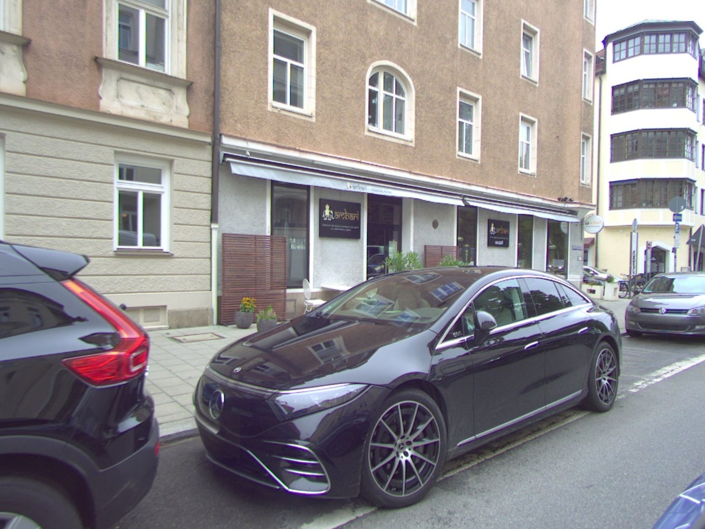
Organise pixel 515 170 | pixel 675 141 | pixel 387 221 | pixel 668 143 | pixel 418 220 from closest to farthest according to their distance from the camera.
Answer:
pixel 418 220
pixel 387 221
pixel 515 170
pixel 675 141
pixel 668 143

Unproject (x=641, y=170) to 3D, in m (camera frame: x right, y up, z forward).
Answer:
(19.09, 5.98, 32.41)

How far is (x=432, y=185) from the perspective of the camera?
14236 mm

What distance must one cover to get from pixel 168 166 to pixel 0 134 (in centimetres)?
278

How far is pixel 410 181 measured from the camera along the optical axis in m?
13.6

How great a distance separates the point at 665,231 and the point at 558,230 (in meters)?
16.5

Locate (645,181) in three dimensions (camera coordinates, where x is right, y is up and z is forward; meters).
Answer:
(19.47, 5.35, 32.58)

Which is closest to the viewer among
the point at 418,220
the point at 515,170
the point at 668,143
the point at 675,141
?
the point at 418,220

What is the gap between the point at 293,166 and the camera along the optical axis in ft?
34.8

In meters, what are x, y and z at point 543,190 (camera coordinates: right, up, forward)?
(7.44, 2.80, 18.85)

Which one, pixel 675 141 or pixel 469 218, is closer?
pixel 469 218

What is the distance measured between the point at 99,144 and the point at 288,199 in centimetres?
652

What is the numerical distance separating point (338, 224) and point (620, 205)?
94.3 feet

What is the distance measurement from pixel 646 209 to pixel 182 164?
32.6 meters

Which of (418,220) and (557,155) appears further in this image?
(557,155)

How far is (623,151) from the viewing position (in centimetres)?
3335

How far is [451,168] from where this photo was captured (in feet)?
48.8

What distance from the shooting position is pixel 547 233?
22420mm

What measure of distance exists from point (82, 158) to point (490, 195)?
42.0ft

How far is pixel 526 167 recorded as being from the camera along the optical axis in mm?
18254

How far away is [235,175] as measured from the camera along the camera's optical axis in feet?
32.2

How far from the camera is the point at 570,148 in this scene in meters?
20.1

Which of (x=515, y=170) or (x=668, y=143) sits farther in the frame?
(x=668, y=143)
